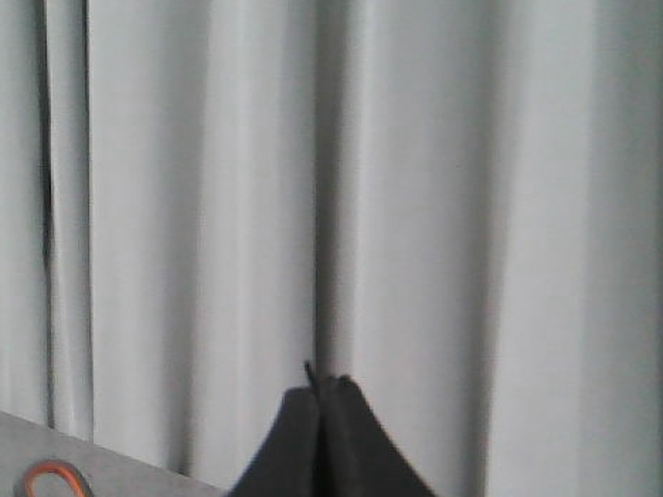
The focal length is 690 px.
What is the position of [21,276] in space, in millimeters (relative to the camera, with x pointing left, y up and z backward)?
(341, -31, -765)

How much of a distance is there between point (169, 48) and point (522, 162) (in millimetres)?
352

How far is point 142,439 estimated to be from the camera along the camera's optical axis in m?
0.71

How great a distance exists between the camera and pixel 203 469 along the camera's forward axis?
71.0 centimetres

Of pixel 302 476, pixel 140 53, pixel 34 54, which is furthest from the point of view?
pixel 34 54

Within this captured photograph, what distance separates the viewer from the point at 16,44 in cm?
72.4

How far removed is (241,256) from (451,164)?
0.20 metres

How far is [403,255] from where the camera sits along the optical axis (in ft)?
1.79

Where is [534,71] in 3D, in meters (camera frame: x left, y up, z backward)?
(-0.139, 0.121, -0.477)

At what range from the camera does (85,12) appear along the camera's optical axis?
0.69m

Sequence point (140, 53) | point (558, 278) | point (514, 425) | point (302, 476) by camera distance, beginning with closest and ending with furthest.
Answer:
point (302, 476) → point (558, 278) → point (514, 425) → point (140, 53)

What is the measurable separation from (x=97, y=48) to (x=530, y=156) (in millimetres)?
423

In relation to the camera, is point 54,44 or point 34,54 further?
point 34,54

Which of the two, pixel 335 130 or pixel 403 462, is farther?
pixel 335 130

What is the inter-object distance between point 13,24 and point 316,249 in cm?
40.6

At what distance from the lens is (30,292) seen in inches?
30.16

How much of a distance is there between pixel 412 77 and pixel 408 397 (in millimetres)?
253

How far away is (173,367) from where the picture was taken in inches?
27.55

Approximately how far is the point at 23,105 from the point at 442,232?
476 mm

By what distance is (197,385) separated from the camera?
0.71m

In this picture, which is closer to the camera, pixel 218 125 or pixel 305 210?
pixel 305 210

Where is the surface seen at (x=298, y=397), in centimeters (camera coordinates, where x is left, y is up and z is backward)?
(0.5, -2.3, -10.5)

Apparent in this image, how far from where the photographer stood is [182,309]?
0.70m
